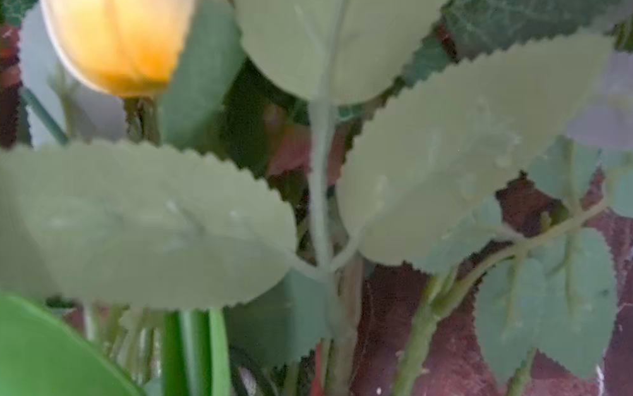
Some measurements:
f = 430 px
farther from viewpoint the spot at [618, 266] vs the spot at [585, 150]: The spot at [618, 266].
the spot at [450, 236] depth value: 9.5cm.
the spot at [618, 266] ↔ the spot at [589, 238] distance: 5.3cm.
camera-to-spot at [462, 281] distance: 10.9cm.
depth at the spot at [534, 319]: 11.0cm.
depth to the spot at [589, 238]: 10.7cm.
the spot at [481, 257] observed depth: 10.9cm.
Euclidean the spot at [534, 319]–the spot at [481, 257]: 2.1cm.
